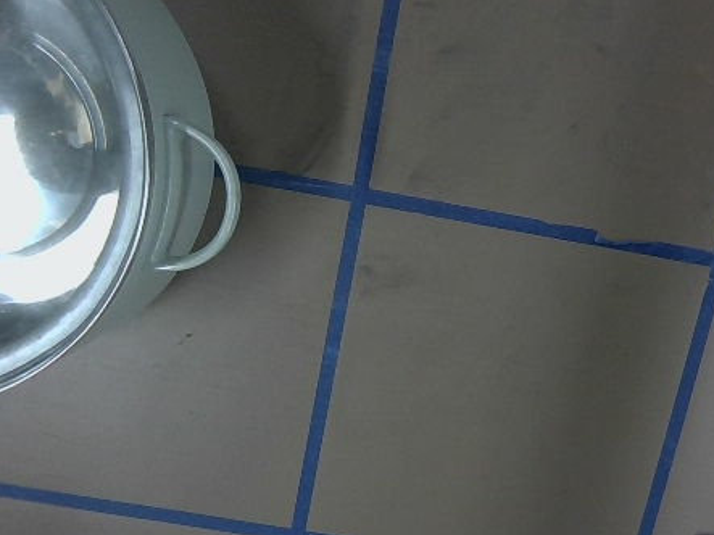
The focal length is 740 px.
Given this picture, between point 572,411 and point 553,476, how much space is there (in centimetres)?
4.8

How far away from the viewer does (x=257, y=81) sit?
459mm

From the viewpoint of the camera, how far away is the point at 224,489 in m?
0.508

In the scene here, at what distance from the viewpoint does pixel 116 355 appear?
19.46 inches

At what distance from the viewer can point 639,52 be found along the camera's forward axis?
1.466ft

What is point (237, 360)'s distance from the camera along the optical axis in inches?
19.36

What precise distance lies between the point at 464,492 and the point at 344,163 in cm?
23.6

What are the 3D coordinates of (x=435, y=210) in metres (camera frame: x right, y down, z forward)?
(0.050, -0.036, 0.469)

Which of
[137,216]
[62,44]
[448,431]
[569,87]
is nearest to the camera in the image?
[137,216]

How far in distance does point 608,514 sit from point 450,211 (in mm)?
238

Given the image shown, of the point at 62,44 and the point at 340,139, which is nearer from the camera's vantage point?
the point at 62,44

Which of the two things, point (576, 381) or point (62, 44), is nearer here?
point (62, 44)

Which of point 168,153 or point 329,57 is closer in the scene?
point 168,153

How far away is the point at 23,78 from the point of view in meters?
0.424

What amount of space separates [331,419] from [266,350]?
63mm

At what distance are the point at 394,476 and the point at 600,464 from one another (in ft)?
0.461

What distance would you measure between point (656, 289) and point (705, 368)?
6.5 centimetres

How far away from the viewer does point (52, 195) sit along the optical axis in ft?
1.378

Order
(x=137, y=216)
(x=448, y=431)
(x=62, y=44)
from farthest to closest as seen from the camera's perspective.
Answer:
(x=448, y=431), (x=62, y=44), (x=137, y=216)

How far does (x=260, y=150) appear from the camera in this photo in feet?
1.532

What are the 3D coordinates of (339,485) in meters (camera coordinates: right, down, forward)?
(-0.012, 0.148, 0.505)

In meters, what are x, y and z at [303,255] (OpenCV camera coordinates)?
(-0.034, -0.008, 0.478)

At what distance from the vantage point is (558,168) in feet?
1.513
